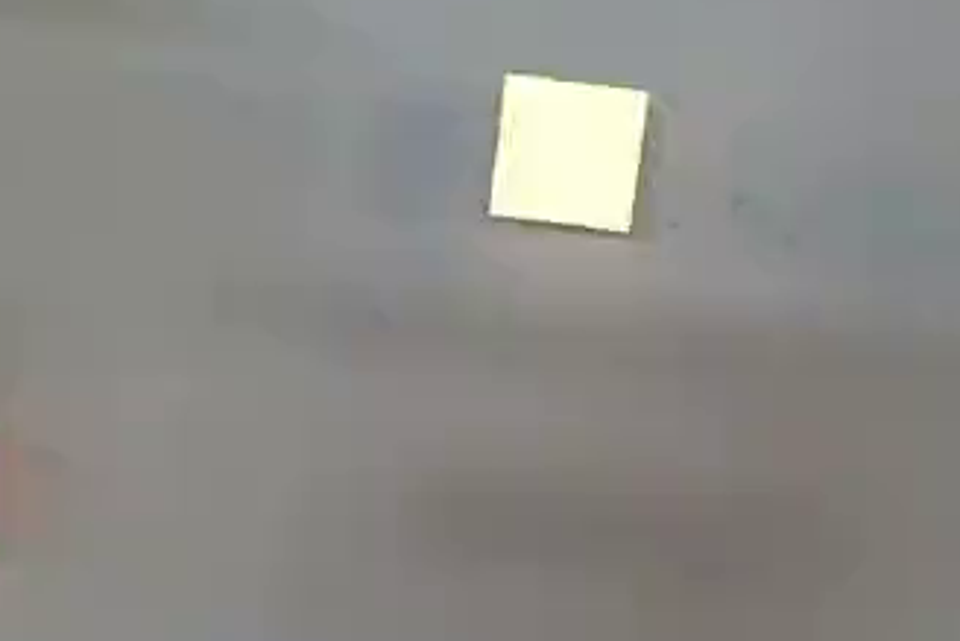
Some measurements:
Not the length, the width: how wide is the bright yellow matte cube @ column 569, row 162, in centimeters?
I'd estimate 6.0cm.
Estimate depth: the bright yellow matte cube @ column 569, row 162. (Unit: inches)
About 19.1in.
